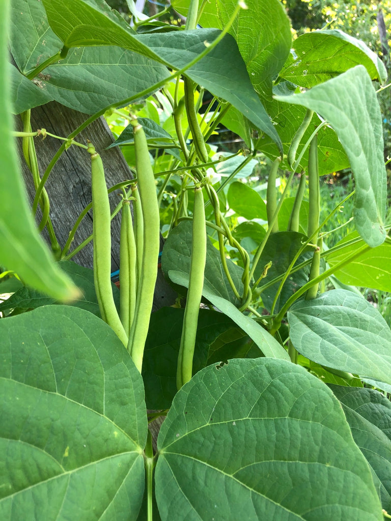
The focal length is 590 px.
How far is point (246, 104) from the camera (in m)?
0.31
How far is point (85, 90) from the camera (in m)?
0.38
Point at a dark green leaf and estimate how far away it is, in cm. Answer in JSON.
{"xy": [238, 319], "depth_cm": 35.4}
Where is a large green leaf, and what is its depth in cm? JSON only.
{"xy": [100, 77], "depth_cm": 37.3}
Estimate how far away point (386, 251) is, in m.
0.46
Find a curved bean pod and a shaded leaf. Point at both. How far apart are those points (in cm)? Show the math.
Curved bean pod: pixel (103, 246), depth ≈ 31.3 cm
Shaded leaf: pixel (170, 350), depth ≈ 39.9 cm
Gap across the image ≈ 7.6 cm
Depth gap = 39.9 - 31.3 = 8.6 cm
Distance = √(gap across the image² + depth gap²) = √(7.6² + 8.6²) = 11.5 cm
